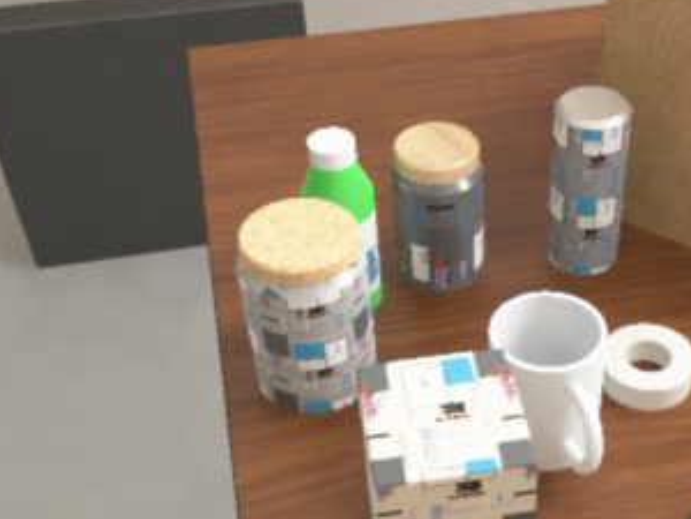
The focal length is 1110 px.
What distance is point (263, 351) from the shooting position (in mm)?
712

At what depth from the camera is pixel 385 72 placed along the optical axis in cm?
107.4

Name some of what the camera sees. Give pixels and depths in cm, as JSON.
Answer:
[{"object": "jar", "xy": [307, 303], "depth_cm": 67.0}, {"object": "can", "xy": [588, 178], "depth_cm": 76.5}, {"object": "mug", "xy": [556, 390], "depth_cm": 63.5}]

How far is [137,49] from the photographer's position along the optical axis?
2.043 meters

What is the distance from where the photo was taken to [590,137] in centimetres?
74.4

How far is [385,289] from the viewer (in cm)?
83.0
